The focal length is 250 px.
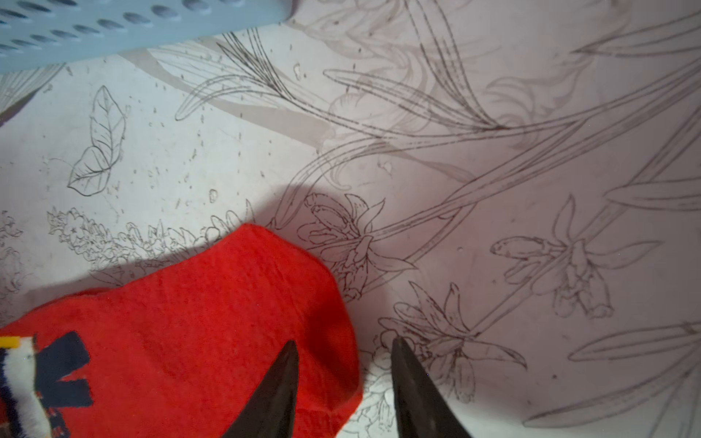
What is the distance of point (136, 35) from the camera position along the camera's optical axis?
11.1cm

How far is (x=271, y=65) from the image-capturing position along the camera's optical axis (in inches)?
4.33

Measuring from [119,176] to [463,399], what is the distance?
203 mm

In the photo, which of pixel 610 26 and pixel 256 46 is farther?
pixel 256 46

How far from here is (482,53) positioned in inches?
3.43

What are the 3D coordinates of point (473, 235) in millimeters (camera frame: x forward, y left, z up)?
(92, -49, -7)

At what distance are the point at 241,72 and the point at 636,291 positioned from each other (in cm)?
17.0

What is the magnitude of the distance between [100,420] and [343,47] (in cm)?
23.2

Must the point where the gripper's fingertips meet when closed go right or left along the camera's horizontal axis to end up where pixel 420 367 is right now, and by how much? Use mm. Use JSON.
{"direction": "right", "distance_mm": 24}

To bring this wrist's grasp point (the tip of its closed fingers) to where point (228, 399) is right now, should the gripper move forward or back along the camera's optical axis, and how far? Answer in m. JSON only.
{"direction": "forward", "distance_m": 0.025}

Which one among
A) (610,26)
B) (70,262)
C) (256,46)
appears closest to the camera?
(610,26)

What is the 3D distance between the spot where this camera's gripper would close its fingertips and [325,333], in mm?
13

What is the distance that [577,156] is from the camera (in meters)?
0.082

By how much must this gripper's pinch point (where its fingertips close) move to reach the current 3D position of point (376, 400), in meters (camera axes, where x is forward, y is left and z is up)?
(0.013, -0.014, -0.025)

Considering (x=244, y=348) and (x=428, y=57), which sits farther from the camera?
(x=244, y=348)

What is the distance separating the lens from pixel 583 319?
0.278 feet

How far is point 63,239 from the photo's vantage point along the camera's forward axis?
161 mm

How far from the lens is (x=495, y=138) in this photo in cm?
8.8

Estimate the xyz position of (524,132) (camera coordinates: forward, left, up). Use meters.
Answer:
(0.085, -0.062, 0.027)

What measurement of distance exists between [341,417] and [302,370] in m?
0.029

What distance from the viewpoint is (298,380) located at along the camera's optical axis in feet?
0.324

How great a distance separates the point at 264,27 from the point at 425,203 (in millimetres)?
100

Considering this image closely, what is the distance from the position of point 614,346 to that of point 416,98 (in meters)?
0.105

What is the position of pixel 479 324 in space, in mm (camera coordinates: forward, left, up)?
(94, -52, -39)

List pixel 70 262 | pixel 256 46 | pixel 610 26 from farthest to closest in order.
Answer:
pixel 70 262 > pixel 256 46 > pixel 610 26

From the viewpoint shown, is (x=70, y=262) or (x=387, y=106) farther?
(x=70, y=262)

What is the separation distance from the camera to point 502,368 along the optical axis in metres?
0.093
